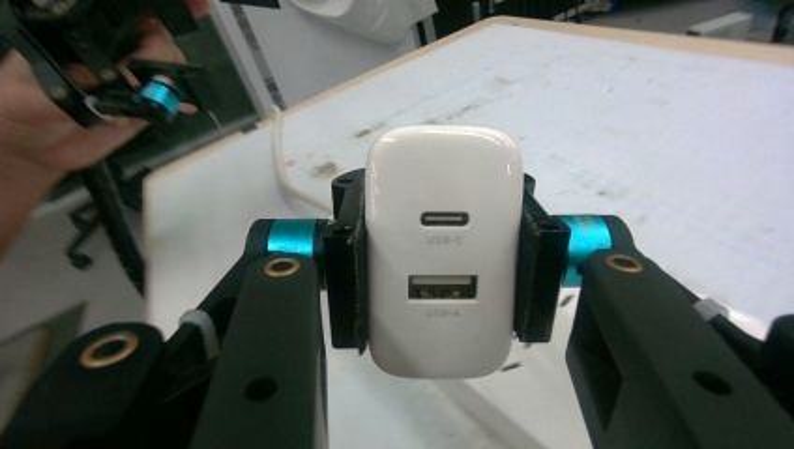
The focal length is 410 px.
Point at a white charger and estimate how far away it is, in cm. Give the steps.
Pixel: (444, 171)
Edges: (444, 126), (444, 376)
Size in the image = 376 - 126 = 250 px
Real size ≈ 5.8 cm
Distance = focal length * real size / size in the image = 410 * 5.8 / 250 = 9.5 cm
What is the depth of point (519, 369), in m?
0.156
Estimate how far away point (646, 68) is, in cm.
37.1
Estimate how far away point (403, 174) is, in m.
0.090
